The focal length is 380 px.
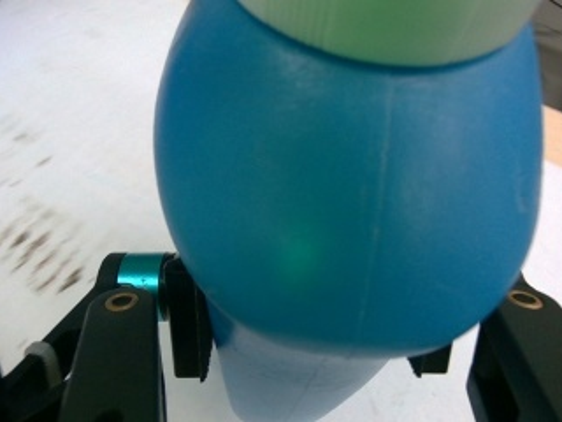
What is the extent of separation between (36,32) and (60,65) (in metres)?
0.056

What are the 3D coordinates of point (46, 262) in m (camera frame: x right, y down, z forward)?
(-0.140, 0.031, 0.219)

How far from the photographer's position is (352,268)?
0.049m

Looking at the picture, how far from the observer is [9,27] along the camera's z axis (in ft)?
1.070

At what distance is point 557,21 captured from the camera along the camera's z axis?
0.418m

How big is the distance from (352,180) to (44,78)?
338mm

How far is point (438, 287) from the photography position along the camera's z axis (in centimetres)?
5.1

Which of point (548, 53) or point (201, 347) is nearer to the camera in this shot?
point (201, 347)

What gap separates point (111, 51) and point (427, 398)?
13.65 inches

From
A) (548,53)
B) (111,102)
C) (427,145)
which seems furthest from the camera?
(548,53)

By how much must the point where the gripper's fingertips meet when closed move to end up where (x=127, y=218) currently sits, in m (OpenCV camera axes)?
(-0.101, -0.001, 0.127)

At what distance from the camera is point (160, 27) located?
345mm

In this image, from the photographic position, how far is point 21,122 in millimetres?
272

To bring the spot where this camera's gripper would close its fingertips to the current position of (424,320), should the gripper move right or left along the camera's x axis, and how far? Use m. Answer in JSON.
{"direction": "right", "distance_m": 0.017}

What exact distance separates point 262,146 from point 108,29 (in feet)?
1.200

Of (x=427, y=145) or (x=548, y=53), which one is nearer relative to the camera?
(x=427, y=145)

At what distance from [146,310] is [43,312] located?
18.1 cm

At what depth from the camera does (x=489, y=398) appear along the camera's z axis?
0.070 meters

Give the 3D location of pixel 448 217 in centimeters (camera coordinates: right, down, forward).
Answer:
(2.1, 0.1, 4.8)

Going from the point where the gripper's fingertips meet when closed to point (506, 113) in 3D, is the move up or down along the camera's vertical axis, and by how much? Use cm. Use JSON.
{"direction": "up", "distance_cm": 1.8}

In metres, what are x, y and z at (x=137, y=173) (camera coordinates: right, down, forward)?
(-0.099, -0.026, 0.259)

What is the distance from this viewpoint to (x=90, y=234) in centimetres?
23.1

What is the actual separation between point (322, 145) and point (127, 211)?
224mm

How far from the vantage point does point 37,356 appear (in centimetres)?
6.0

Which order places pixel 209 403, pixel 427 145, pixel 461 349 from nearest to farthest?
pixel 427 145, pixel 209 403, pixel 461 349

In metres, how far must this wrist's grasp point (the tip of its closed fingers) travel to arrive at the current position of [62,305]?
0.164

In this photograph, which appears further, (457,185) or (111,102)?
(111,102)
